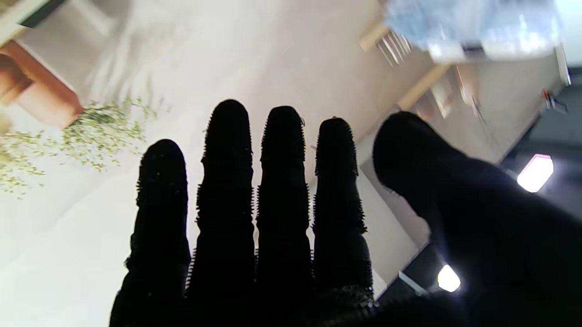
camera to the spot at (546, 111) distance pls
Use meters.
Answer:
Roughly 0.939 m.
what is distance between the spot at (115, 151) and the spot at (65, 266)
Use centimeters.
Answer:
That's roughly 29.2 cm.
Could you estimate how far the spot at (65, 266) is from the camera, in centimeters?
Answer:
55.4 cm, roughly.
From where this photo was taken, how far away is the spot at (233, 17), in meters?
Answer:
0.546 m from the camera.
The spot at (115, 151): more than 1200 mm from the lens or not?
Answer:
Nope
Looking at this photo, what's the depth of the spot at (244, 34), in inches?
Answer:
About 22.1 in from the camera.
